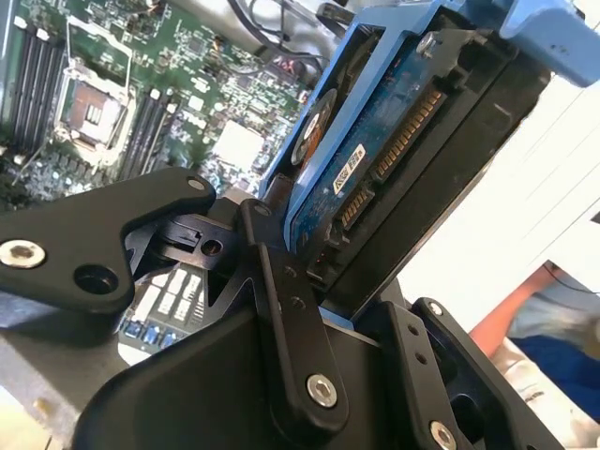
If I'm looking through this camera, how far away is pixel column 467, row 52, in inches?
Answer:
Roughly 3 inches.
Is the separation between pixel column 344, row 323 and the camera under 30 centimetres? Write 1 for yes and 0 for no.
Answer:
1
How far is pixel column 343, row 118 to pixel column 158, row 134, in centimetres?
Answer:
approx 36 centimetres
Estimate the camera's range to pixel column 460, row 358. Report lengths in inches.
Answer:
Pixel column 460, row 358 sits about 4 inches away.
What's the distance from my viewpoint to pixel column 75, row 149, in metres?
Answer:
Pixel column 75, row 149 sits about 0.44 metres away.
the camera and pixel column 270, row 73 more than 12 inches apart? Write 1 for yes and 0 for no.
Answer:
1
